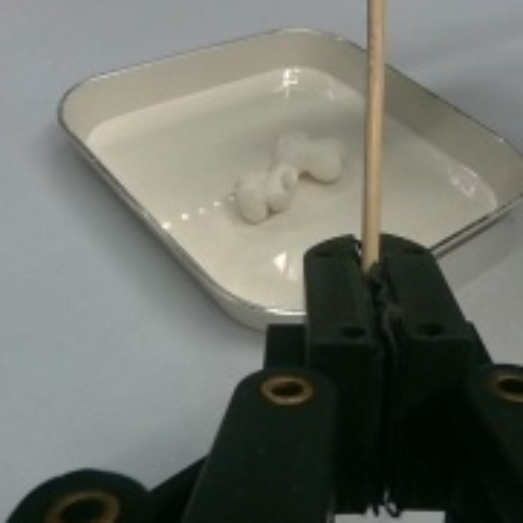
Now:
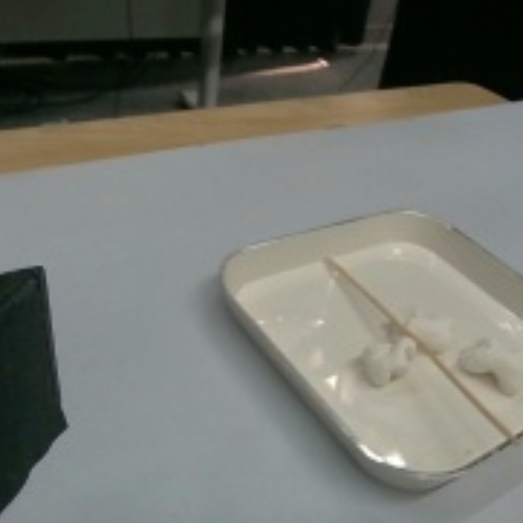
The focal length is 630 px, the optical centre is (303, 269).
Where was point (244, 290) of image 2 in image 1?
[97, 130]
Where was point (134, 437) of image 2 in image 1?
out of view
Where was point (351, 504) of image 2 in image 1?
[210, 354]
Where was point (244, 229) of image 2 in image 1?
[106, 65]
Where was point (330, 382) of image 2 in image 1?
[191, 222]
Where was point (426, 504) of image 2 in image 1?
hidden
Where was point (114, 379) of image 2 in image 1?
out of view
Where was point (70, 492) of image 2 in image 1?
out of view
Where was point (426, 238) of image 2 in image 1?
[322, 59]
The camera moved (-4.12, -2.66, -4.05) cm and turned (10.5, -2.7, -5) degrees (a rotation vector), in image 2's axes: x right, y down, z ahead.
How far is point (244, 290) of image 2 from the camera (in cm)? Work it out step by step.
In image 1: (97, 130)
Lens distortion: small
Without the rotation = (97, 130) rotated by (-10.5, 2.7, 5) degrees = (142, 233)
Parallax in x = 142 - 244 = -102 px
Pixels from centre = 142 - 303 = -161 px
Depth = (focal length * move right - pixels from centre * move ahead) / parallax = (630 * (-4.12) - (-161) * (-4.05)) / (-102) = (-2595.6 - 652.05) / (-102) = -3247.65 / (-102) = 31.8 cm
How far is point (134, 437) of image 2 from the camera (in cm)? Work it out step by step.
In image 1: out of view, so can't triangulate
Depth by eye ~ 23.8 cm
